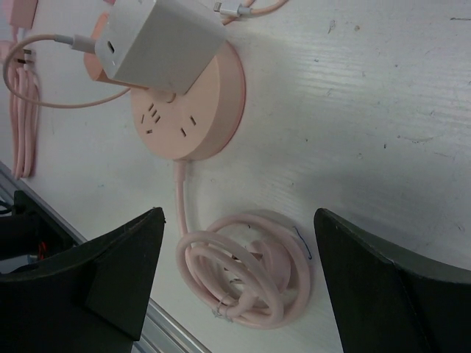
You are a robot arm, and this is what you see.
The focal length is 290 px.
**Question:** Give the socket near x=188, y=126's coordinates in the camera frame, in millimetres, with axes x right, y up, z forward.
**Answer:** [-37, 38, 204]

**Question:** Using the camera axes x right, y up, z forward, what are the x, y, z coordinates of the white adapter in millimetres?
**Answer:** [-45, 73, 153]

